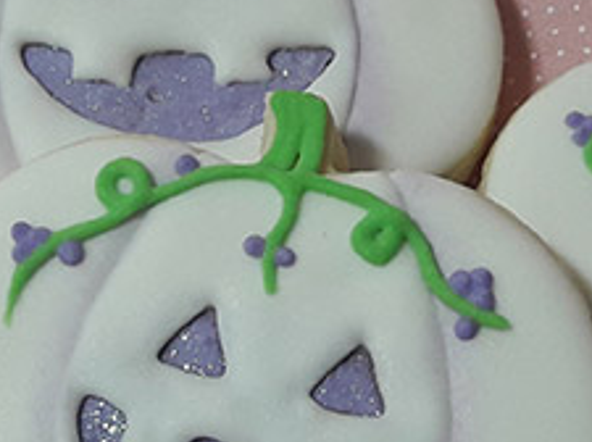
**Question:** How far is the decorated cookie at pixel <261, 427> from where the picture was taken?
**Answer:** 25.7 centimeters.

